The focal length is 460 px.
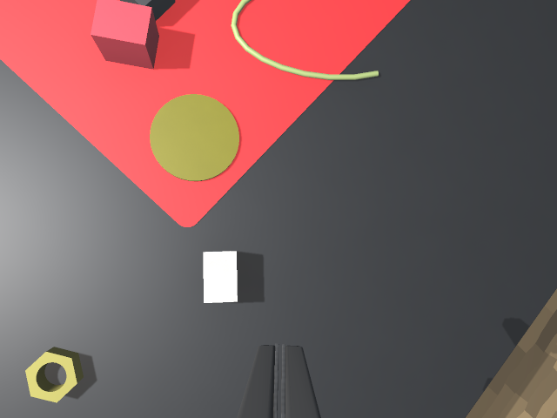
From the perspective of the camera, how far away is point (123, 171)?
1.429 feet

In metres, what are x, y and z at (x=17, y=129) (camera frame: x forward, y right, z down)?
(0.427, -0.243, -0.074)

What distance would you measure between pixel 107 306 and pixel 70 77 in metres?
0.218

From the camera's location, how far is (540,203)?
1.620ft

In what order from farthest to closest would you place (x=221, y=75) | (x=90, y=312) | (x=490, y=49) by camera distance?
1. (x=490, y=49)
2. (x=221, y=75)
3. (x=90, y=312)

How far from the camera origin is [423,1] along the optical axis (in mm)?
495

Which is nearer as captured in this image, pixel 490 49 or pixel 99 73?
pixel 99 73

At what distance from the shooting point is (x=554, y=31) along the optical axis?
20.26 inches

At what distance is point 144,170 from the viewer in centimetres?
43.8

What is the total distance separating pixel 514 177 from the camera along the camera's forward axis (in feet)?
1.615

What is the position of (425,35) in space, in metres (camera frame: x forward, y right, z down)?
(0.492, 0.157, -0.186)

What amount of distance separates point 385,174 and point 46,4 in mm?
371

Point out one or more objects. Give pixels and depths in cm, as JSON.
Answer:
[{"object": "block", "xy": [220, 277], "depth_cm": 40.1}, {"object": "nut", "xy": [43, 385], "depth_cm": 40.0}, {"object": "coaster", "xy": [194, 138], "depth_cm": 44.4}]

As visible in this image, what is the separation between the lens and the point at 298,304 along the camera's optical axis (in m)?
0.449

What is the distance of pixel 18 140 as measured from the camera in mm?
426

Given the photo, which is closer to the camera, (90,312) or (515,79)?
(90,312)

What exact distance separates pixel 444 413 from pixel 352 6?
16.82 inches

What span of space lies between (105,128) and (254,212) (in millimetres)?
163
